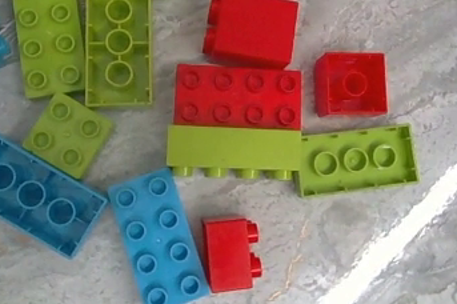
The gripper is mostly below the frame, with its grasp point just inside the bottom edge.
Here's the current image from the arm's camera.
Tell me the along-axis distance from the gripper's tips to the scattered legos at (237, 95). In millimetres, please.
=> 168 millimetres.
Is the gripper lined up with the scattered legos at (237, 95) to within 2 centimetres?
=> No.
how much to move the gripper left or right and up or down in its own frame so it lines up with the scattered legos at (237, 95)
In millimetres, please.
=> Left 3 millimetres / down 41 millimetres.
